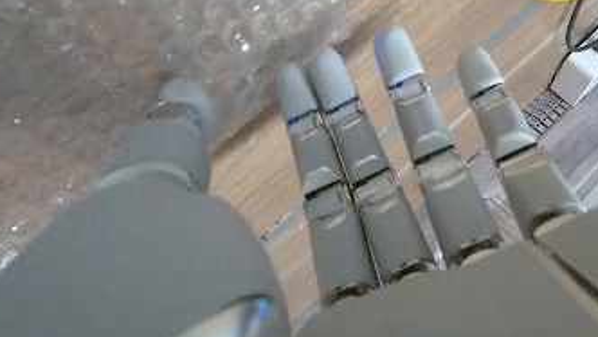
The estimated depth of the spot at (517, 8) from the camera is 11.4 in.
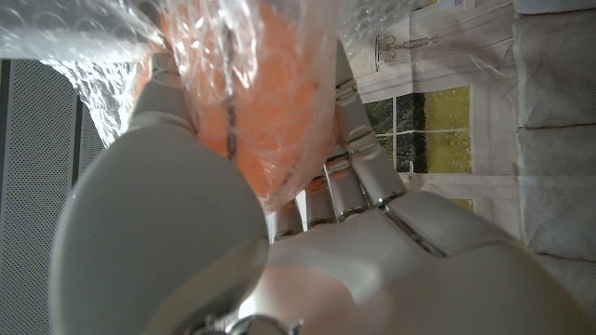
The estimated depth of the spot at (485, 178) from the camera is 14.1 in.
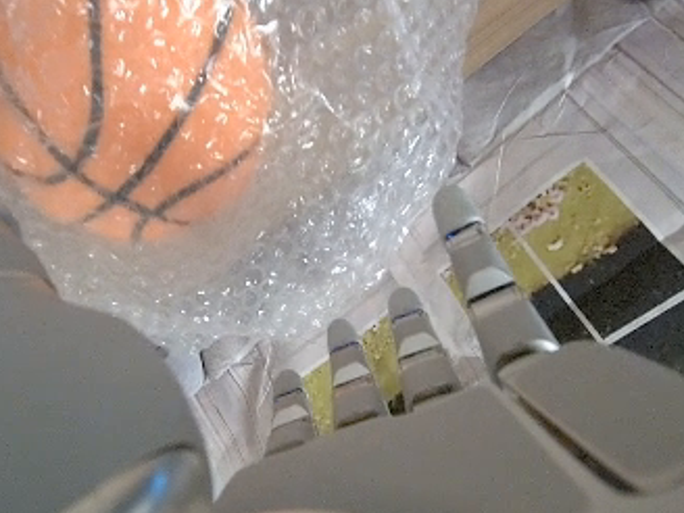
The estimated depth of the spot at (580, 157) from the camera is 16.8 in.
